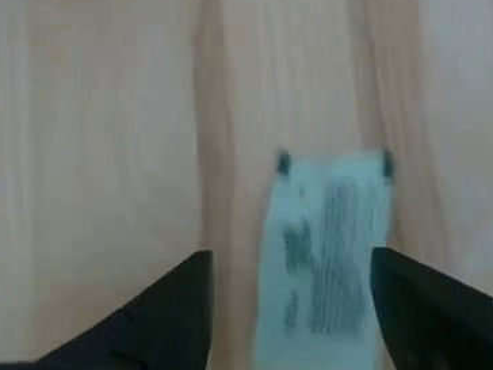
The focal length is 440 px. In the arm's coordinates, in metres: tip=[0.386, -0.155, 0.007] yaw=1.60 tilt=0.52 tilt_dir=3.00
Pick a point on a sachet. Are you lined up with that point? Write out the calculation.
Sachet: at (324, 260)
Where the gripper would land: (283, 262)
Gap right in the image ≈ 0.011 m
Gap up in the image ≈ 0.001 m
Image right, in the arm's axes = (cos(yaw), sin(yaw)) = (cos(1.60), sin(1.60)) = (-0.029, 1.000)
Image up, in the arm's axes = (-sin(yaw), cos(yaw)) = (-1.000, -0.029)
Move = gap right * image right + gap up * image up = 0.011 * (-0.029, 1.000) + 0.001 * (-1.000, -0.029) = (-0.001, 0.011) m
New position = tip + move = (0.386, -0.155) + (-0.001, 0.011) = (0.385, -0.144) m
Length of the move = sqrt((-0.001)^2 + 0.011^2) = 0.011 m
Lined up (within 0.02 m)? 0.011 < 0.02, so yes
